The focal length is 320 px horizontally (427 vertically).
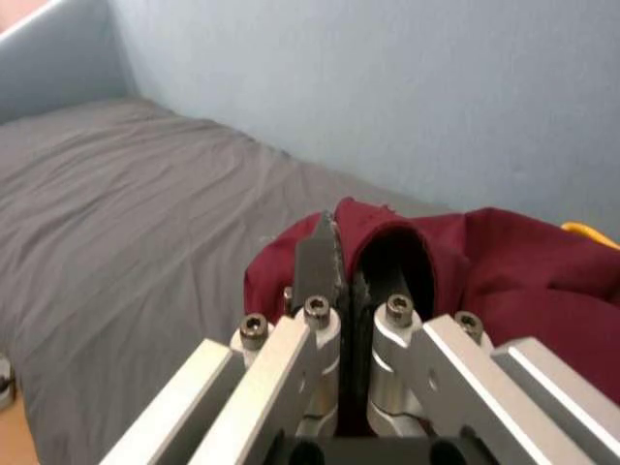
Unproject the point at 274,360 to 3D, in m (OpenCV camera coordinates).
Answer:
(-0.008, 0.023, 0.074)

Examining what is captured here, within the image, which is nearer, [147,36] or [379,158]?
[379,158]

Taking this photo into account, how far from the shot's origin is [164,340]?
0.356 meters

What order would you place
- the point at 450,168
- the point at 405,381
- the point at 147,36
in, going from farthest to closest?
the point at 147,36 → the point at 450,168 → the point at 405,381

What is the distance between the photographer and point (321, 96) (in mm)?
672

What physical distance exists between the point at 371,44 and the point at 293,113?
8.88 inches

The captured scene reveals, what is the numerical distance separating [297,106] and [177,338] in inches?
19.34

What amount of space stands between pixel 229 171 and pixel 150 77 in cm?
64.8

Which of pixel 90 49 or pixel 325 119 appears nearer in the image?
pixel 325 119

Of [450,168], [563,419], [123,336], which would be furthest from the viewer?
[450,168]

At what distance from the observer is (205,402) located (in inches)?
2.72

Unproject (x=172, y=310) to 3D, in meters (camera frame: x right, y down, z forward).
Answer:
(-0.166, 0.071, 0.383)

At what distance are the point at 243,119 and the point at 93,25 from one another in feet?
2.365

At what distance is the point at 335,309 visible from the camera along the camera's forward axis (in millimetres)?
100

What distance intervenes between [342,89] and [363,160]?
115mm

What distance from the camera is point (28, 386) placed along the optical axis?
1.144 ft

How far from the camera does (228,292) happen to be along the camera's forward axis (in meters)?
0.396

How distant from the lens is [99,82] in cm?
115.1

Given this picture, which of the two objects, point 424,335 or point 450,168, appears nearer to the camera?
point 424,335

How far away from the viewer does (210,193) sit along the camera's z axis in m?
0.586

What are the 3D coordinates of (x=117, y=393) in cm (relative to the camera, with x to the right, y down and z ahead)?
(-19.8, 12.5, 32.2)

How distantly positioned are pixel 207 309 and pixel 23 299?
0.275m

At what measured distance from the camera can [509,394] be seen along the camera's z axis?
0.062m
